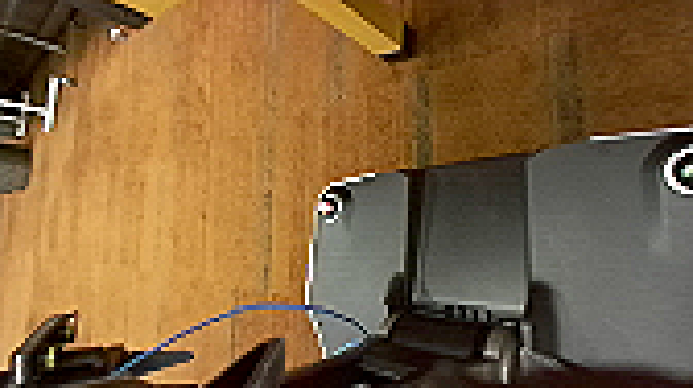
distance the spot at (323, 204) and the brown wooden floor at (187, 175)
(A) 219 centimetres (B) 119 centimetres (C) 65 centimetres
(B)
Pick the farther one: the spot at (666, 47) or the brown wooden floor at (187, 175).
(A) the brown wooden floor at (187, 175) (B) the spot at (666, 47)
(A)
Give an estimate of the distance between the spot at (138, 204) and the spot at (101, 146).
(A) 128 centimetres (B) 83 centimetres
(B)
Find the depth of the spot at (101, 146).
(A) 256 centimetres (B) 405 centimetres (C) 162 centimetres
(A)
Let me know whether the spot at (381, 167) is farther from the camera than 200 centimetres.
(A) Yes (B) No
(B)
